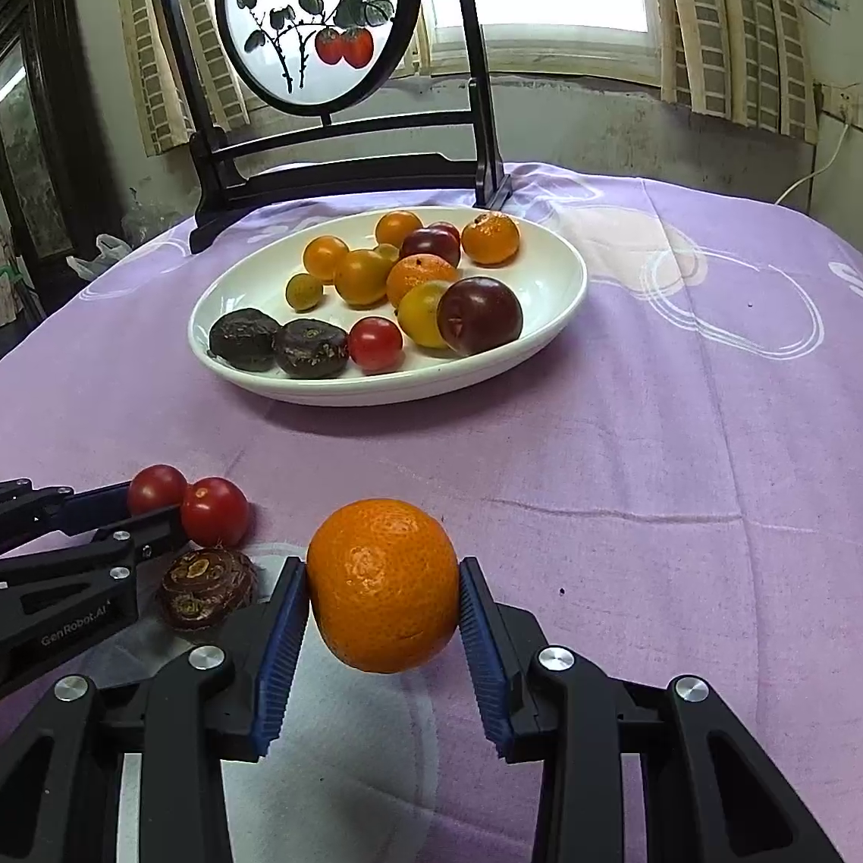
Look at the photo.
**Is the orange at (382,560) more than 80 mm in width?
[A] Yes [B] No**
[B]

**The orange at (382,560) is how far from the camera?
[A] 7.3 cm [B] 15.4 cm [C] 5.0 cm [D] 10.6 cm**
[D]

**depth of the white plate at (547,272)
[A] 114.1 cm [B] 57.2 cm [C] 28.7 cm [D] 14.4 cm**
[C]

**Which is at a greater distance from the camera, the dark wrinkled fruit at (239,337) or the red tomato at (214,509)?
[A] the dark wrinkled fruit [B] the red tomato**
[A]

